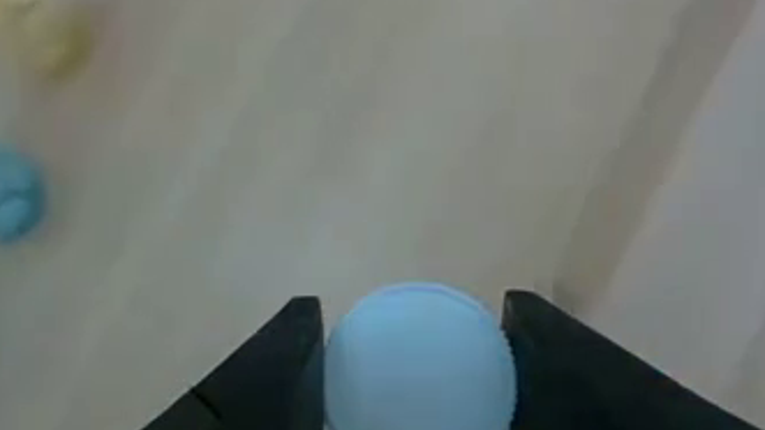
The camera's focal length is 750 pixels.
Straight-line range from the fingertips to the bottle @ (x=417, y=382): 0.016 metres.
